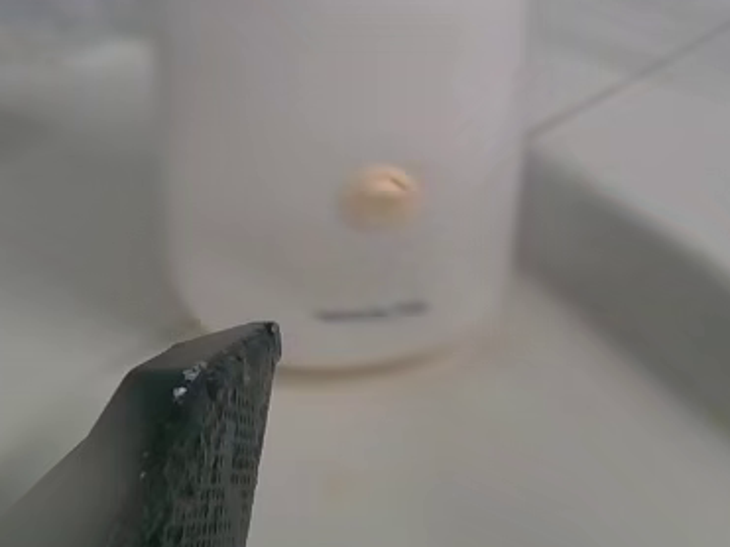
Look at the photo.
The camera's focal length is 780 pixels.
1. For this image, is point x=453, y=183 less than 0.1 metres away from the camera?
No.
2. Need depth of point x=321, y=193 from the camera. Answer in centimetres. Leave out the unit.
23.8
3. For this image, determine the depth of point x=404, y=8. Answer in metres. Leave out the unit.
0.211
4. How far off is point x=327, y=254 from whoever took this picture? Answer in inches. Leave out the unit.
9.8
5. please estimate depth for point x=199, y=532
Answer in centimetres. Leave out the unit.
7.1
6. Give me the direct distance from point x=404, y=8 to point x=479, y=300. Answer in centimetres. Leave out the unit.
10.8
